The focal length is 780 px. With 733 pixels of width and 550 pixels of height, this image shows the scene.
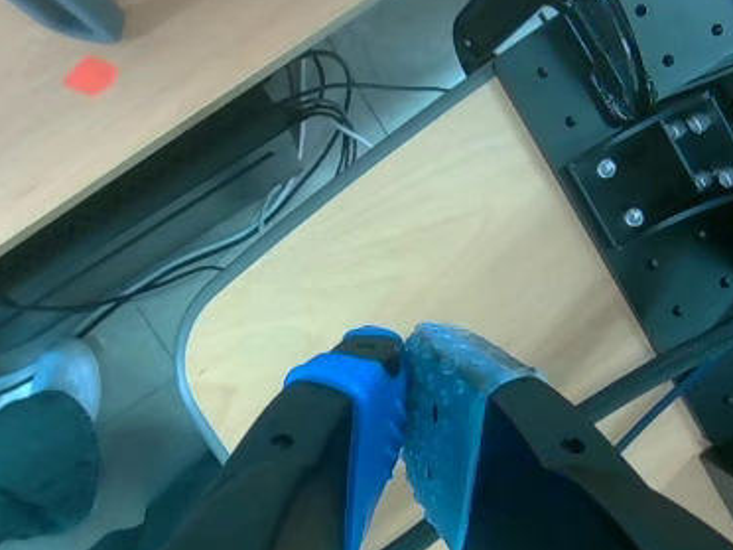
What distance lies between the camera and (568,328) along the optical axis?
44.5cm

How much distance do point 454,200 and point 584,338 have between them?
10.8 cm

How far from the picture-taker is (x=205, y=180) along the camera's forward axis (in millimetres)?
608

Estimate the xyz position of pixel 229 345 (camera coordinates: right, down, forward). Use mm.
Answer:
(-78, 41, 435)

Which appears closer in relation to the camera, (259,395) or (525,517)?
(525,517)

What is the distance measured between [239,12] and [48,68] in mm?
111

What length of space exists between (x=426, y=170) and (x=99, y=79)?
0.189m

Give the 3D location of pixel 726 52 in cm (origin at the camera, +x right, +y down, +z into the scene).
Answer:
(19.1, -11.8, 42.8)

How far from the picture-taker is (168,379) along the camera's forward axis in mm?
1164

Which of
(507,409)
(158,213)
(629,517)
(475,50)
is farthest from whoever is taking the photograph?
(158,213)

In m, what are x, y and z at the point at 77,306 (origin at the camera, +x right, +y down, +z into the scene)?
(-0.277, 0.031, 0.731)

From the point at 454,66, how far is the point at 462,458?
3.476 feet

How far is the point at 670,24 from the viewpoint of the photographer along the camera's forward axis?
1.397ft

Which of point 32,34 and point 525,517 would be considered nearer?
point 525,517

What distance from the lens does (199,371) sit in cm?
43.5

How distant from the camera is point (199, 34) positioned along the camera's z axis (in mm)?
435

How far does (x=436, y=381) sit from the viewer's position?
4.61 inches

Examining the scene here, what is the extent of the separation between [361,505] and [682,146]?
1.175ft

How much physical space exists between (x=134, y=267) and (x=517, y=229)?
50.1 cm

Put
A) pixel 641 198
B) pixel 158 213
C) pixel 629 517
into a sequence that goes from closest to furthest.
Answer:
pixel 629 517
pixel 641 198
pixel 158 213

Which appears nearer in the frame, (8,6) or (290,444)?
(290,444)

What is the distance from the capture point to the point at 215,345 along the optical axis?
435 millimetres

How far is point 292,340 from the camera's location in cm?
43.7
